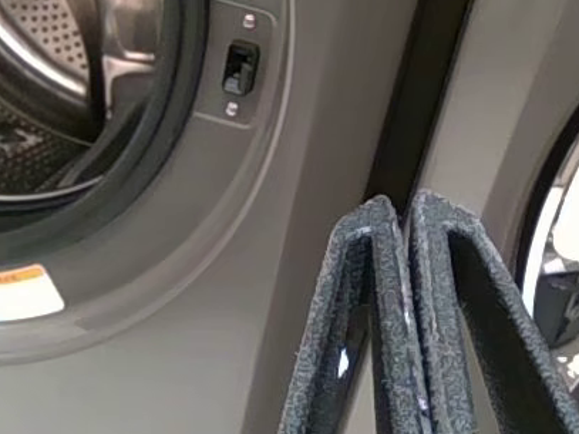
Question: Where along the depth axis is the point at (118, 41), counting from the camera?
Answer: Estimated at 1153 millimetres.

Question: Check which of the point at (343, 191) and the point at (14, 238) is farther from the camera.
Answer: The point at (14, 238), by depth.

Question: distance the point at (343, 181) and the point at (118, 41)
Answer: Roughly 609 millimetres.

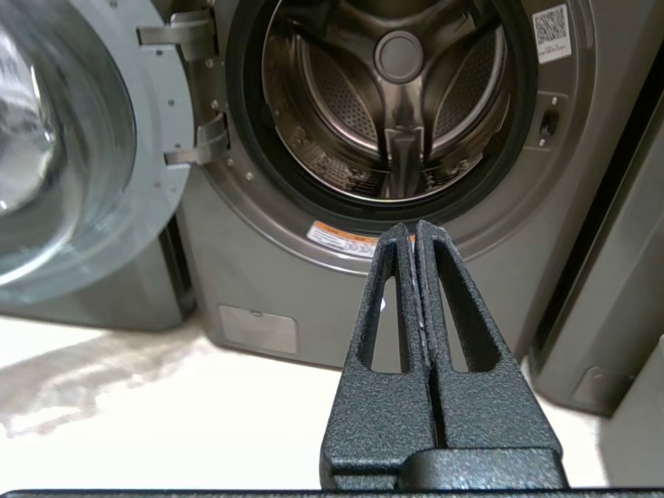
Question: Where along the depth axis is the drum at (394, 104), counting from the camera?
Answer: Estimated at 1161 millimetres.

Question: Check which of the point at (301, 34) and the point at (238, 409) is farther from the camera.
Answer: The point at (301, 34), by depth.

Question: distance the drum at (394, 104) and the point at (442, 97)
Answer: Roughly 123 millimetres.

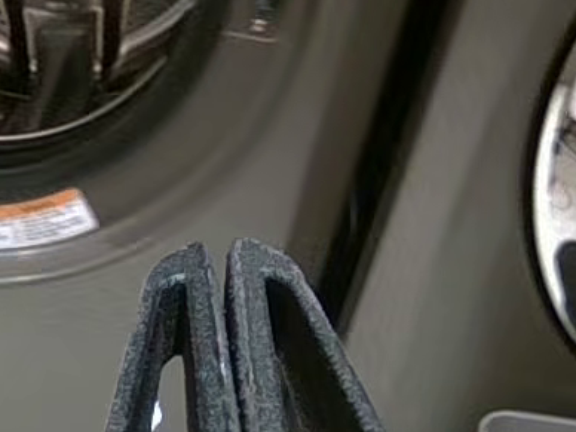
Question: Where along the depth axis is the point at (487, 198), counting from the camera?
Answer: Estimated at 772 millimetres.

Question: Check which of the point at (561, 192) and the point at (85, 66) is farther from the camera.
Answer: The point at (85, 66), by depth.

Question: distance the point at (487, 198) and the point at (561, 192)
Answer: Roughly 52 millimetres.

